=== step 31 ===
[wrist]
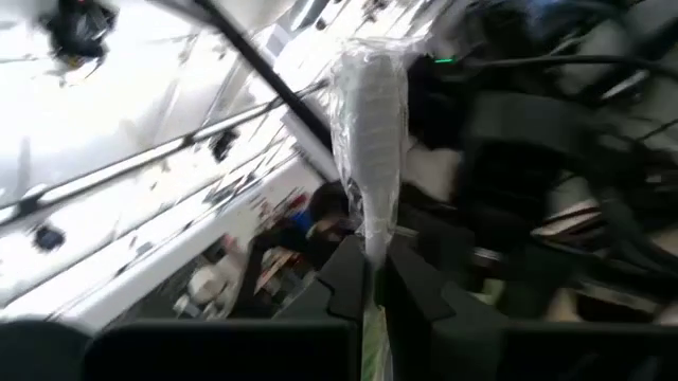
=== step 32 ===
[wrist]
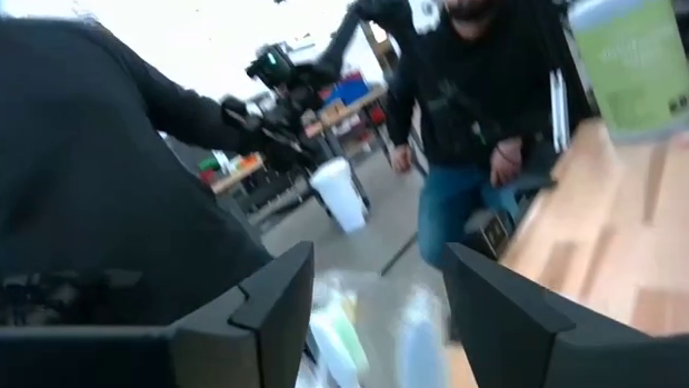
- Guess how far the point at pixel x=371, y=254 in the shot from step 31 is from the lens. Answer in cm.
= 9
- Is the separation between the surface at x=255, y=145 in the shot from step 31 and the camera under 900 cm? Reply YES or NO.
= YES.
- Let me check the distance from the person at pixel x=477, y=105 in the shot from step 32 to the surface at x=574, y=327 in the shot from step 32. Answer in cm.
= 88
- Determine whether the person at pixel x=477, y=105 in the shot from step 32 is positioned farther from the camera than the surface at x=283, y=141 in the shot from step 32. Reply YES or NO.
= YES.
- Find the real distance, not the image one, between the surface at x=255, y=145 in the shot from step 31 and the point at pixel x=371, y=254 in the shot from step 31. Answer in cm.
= 579
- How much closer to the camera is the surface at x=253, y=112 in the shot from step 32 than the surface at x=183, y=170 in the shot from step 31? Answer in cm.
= 457
